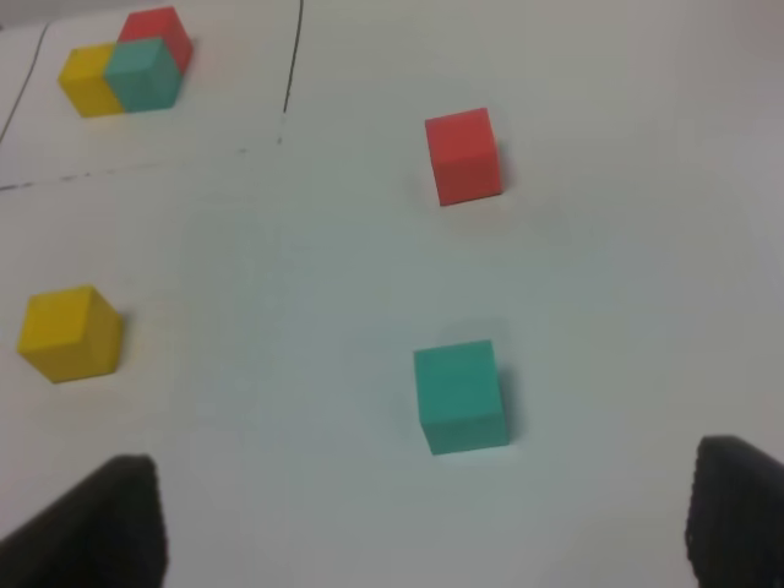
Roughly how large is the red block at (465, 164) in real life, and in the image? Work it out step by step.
True span: about 5.4 cm
Opposite edges: (455, 114), (473, 198)
Span in pixels = sqrt((473 - 455)^2 + (198 - 114)^2) = 86 px
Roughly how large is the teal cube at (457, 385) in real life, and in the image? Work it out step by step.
True span: about 5.1 cm
Opposite edges: (451, 345), (467, 449)
Span in pixels = sqrt((467 - 451)^2 + (449 - 345)^2) = 105 px
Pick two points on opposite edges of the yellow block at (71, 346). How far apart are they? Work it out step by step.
True span: about 5.1 cm
Opposite edges: (61, 291), (77, 377)
Span in pixels = sqrt((77 - 61)^2 + (377 - 291)^2) = 87 px
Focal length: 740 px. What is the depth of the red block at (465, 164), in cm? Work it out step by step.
Depth = focal length * true span / span in pixels = 740 * 5.4 / 86 = 46.5 cm
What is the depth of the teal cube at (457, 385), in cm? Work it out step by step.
Depth = focal length * true span / span in pixels = 740 * 5.1 / 105 = 35.9 cm
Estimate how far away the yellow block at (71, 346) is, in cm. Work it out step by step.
Depth = focal length * true span / span in pixels = 740 * 5.1 / 87 = 43.4 cm
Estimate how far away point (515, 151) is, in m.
0.493
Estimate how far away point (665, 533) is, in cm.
32.7
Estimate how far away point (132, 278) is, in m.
0.483
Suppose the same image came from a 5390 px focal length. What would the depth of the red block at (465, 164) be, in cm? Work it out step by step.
Depth = focal length * true span / span in pixels = 5390 * 5.4 / 86 = 338.4 cm
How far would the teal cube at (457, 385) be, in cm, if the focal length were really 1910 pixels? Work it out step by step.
Depth = focal length * true span / span in pixels = 1910 * 5.1 / 105 = 92.8 cm
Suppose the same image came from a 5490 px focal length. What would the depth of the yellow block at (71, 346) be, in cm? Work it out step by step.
Depth = focal length * true span / span in pixels = 5490 * 5.1 / 87 = 321.8 cm
